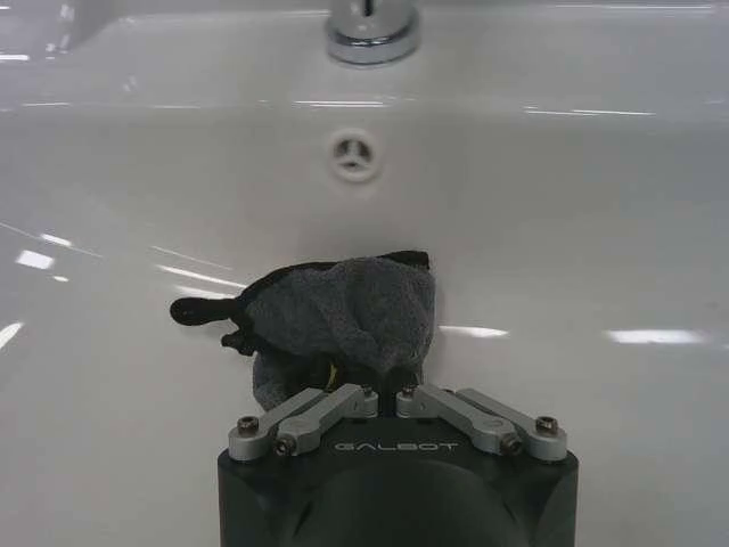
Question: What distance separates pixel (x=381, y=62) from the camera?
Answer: About 22.2 cm.

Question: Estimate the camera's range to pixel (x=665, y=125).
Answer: About 18.6 cm.

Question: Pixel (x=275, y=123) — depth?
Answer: About 22.2 cm.

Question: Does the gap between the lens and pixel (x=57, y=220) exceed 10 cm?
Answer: Yes.

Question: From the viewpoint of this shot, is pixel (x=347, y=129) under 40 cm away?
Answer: Yes.

